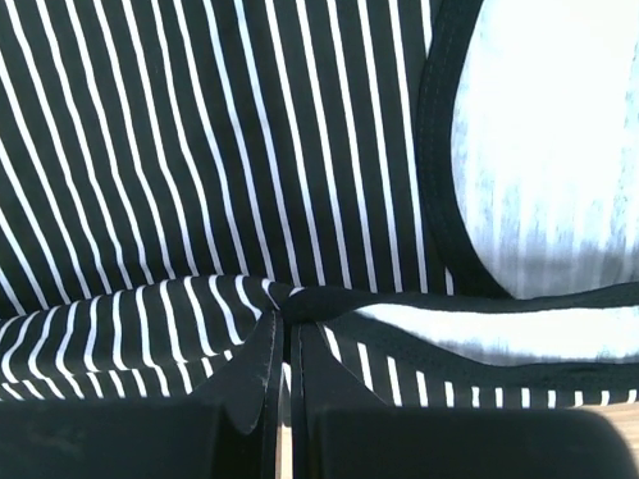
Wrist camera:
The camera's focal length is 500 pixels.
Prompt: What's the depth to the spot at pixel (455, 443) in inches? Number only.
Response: 1.3

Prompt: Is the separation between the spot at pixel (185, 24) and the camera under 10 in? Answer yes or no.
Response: Yes.

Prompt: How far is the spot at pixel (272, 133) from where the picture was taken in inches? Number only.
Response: 6.9

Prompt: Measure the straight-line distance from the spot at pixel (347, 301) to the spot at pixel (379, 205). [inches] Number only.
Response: 1.5

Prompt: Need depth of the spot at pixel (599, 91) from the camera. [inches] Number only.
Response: 6.6

